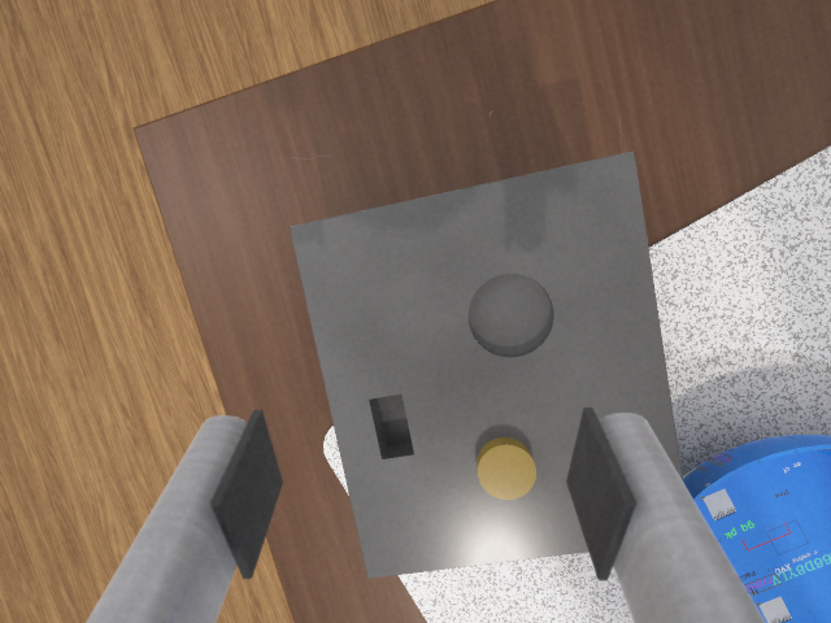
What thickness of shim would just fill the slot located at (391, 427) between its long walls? 1.2 cm
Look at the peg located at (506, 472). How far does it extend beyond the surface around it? 0.6 cm
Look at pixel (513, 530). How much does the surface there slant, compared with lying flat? 0 degrees
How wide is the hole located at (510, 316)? 2.9 cm
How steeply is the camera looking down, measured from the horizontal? 82 degrees
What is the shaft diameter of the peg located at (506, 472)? 2.0 cm
